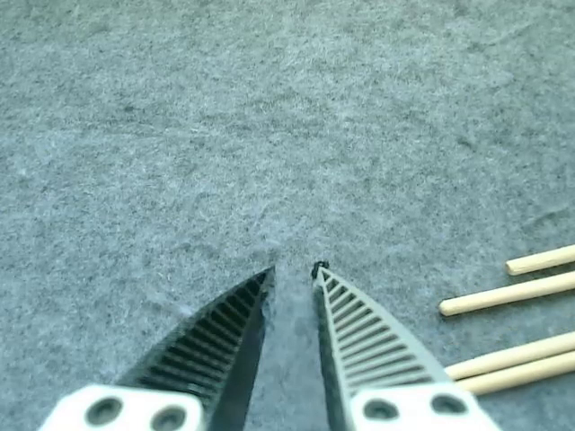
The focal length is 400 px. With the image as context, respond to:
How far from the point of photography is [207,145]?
19.8 centimetres

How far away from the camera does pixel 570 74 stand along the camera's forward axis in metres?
0.183

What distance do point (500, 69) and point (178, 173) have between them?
0.159m

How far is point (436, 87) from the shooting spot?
0.191m

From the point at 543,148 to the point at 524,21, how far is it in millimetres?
72

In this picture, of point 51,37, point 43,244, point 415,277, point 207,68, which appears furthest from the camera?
point 51,37

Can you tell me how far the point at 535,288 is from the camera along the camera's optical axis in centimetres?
15.1

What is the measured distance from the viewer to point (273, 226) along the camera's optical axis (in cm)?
17.7

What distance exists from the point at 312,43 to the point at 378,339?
6.50 inches

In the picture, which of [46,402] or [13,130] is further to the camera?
[13,130]

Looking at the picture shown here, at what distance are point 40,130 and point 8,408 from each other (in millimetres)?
136

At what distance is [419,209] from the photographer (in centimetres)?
17.1

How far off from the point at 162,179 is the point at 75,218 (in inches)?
1.77

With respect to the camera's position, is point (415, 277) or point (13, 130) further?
point (13, 130)

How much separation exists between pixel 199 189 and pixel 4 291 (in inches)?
3.92

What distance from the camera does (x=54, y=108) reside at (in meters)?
0.222

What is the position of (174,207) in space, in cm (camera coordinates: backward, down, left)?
(-18.8, -0.3, 5.2)

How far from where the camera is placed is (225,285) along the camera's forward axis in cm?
17.0

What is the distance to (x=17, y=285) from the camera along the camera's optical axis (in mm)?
185

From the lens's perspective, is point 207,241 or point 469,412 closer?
point 469,412

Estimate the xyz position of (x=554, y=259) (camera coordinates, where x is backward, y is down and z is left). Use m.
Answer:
(-0.153, 0.017, -0.101)

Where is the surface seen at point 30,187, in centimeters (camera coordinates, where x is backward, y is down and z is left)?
(-20.4, -1.4, 12.8)

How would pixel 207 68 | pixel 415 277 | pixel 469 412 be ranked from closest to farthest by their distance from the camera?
pixel 469 412
pixel 415 277
pixel 207 68
